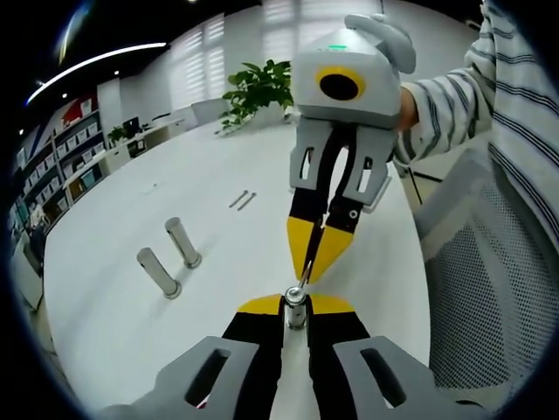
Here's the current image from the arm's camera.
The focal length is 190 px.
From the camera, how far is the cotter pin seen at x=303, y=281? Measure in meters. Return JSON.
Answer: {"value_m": 0.133}
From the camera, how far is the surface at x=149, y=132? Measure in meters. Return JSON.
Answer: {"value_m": 2.108}
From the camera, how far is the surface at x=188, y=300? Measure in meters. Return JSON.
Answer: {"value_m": 0.165}
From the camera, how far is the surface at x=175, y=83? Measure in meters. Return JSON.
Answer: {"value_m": 2.521}
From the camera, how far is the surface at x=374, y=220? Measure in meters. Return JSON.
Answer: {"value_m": 0.266}
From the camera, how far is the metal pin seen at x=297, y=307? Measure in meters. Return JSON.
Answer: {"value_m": 0.113}
